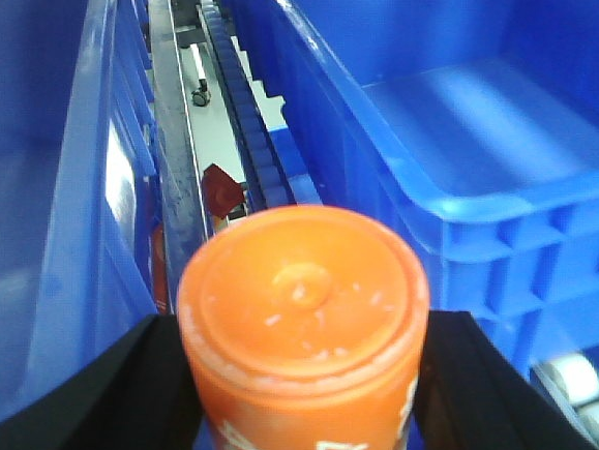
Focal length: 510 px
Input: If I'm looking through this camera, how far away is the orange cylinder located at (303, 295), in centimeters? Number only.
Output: 9.3
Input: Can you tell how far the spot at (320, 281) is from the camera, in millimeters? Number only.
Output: 95
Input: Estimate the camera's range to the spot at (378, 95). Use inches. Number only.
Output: 24.1
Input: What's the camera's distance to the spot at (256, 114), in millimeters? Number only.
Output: 645
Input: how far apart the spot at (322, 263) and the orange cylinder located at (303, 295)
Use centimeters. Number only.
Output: 0.8
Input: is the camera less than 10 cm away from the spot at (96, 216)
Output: no
